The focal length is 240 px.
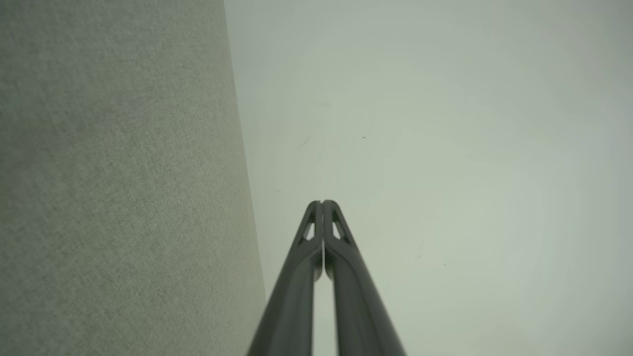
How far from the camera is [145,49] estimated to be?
5.55 inches

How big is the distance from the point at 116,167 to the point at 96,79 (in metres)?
0.044

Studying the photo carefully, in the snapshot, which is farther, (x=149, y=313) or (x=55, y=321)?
(x=149, y=313)

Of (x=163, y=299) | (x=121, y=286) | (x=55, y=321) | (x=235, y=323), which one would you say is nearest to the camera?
(x=55, y=321)

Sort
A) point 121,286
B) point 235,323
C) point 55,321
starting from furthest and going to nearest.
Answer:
1. point 235,323
2. point 121,286
3. point 55,321

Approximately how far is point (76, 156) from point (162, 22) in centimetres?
10.5

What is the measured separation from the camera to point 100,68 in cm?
11.3

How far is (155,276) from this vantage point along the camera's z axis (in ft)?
0.510

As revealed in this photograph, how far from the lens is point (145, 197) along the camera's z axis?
14.5cm

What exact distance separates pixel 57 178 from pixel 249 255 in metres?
0.308

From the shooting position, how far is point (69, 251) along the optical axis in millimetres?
103

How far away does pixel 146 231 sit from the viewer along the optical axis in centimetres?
14.7

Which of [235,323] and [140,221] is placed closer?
[140,221]

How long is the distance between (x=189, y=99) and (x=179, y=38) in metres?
0.043

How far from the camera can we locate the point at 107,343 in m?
0.121

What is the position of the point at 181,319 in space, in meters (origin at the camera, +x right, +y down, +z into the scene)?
(-0.105, 0.116, 0.185)

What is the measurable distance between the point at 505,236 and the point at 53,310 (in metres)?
0.689

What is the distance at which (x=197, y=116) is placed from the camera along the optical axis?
0.671 ft

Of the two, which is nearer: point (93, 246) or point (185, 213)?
point (93, 246)

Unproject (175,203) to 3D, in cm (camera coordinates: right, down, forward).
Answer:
(-10.2, 2.4, 17.5)

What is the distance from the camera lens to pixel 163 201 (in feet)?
0.530

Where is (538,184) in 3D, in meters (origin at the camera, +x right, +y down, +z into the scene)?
(0.465, 0.028, 0.490)

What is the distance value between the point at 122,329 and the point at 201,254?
0.280 ft
